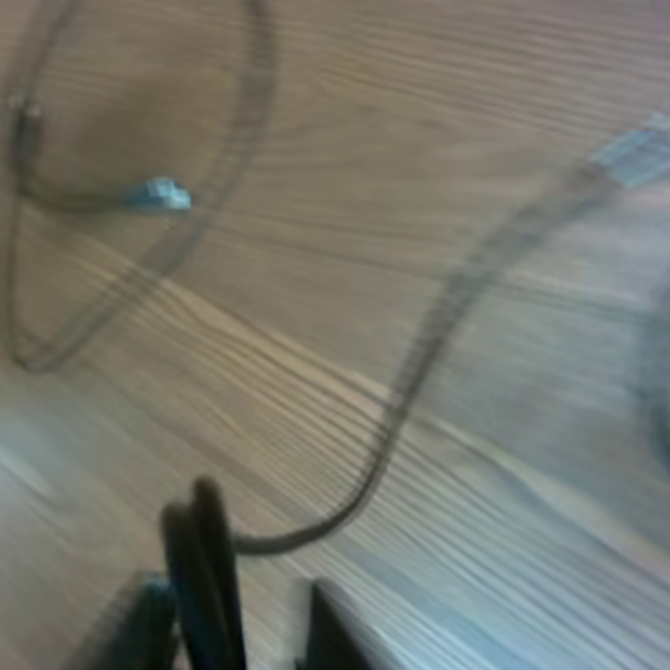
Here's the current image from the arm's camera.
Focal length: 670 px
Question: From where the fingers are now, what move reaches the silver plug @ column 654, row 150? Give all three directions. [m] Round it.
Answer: You'd move 0.16 metres to the right, 0.04 metres up and 0.20 metres forward.

